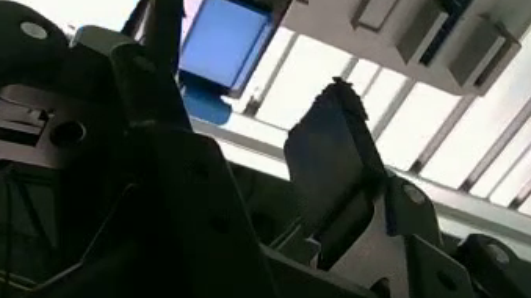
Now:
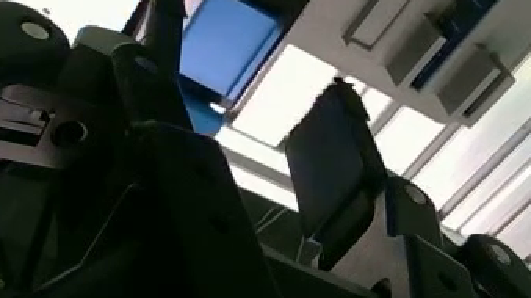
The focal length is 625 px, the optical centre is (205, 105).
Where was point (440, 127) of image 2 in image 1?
[457, 98]
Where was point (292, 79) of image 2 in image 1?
[307, 66]
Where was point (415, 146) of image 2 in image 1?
[435, 119]
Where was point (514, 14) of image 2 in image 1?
out of view
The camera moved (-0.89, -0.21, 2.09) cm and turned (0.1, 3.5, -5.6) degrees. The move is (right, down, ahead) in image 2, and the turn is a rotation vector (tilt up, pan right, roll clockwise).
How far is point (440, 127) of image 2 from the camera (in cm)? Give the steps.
Same point in image 1: (457, 98)
Lens distortion: small
Corrected for the turn = (457, 98) rotated by (-0.1, -3.5, 5.6) degrees = (413, 121)
Shift in x = 413 - 440 = -27 px
Pixels from centre = 413 - 205 = 208 px
Depth = (focal length * move right - pixels from centre * move ahead) / shift = (625 * (-0.89) - 208 * 2.09) / (-27) = (-556.25 - 434.72) / (-27) = -990.97 / (-27) = 36.7 cm
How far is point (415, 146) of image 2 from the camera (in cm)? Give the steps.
Same point in image 1: (435, 119)
Lens distortion: small
Corrected for the turn = (435, 119) rotated by (-0.1, -3.5, 5.6) degrees = (390, 140)
Shift in x = 390 - 415 = -25 px
Pixels from centre = 390 - 205 = 185 px
Depth = (focal length * move right - pixels from centre * move ahead) / shift = (625 * (-0.89) - 185 * 2.09) / (-25) = (-556.25 - 386.65) / (-25) = -942.9 / (-25) = 37.7 cm
